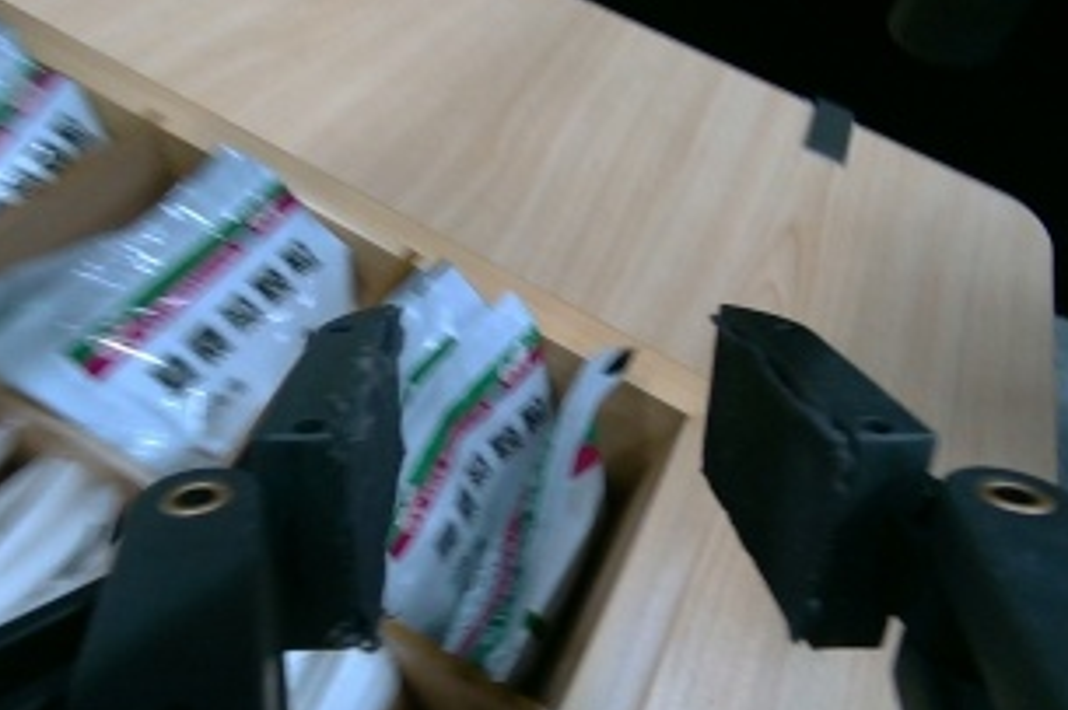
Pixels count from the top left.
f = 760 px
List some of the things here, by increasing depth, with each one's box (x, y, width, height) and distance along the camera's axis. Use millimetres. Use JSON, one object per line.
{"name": "white foil packet", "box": [441, 350, 189, 332], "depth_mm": 142}
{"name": "white foil packet", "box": [385, 294, 165, 346], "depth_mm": 151}

